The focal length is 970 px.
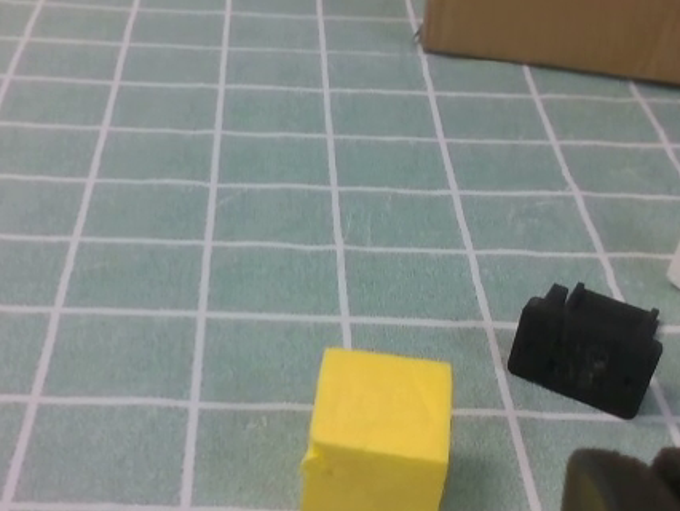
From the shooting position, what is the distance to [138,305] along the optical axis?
1.061 ft

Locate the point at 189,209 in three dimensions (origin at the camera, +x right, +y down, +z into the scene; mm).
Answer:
(-58, -18, 371)

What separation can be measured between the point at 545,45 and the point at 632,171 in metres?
0.090

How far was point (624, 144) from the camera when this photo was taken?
433 mm

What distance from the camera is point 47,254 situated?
342mm

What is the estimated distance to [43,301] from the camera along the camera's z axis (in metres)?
0.322

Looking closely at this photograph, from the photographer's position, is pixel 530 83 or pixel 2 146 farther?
pixel 530 83

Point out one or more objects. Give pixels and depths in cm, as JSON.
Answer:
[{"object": "yellow block", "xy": [377, 441], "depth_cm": 23.8}, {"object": "black bracket", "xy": [585, 353], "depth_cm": 29.6}]

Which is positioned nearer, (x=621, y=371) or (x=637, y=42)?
(x=621, y=371)

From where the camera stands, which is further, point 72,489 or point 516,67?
point 516,67

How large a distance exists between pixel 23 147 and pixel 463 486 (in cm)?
23.5

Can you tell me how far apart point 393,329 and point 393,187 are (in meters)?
0.087

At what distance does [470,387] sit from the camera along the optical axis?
12.00 inches

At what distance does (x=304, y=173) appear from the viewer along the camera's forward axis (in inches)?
15.65

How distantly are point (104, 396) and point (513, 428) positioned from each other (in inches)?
4.87

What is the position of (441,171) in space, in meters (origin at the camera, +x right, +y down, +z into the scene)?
(0.041, -0.034, 0.406)

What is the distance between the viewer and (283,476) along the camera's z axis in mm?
269

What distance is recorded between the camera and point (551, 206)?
390mm
